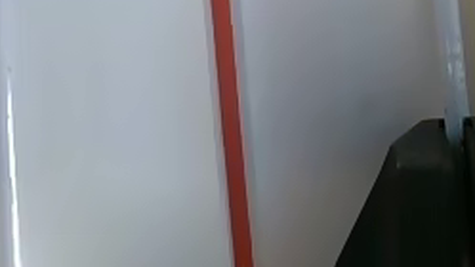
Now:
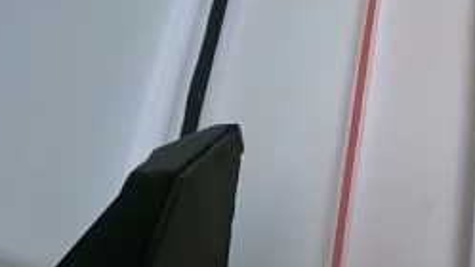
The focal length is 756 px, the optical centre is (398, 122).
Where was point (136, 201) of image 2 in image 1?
on the gripper
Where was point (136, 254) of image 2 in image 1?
on the gripper
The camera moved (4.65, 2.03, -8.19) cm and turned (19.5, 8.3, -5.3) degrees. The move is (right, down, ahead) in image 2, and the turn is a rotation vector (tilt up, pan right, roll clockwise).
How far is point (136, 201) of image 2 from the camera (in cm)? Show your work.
Same point in image 1: it moves with the camera, so can't triangulate
Estimated depth ≈ 9.6 cm
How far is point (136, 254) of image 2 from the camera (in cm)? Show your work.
Same point in image 1: it moves with the camera, so can't triangulate
Estimated depth ≈ 8.7 cm
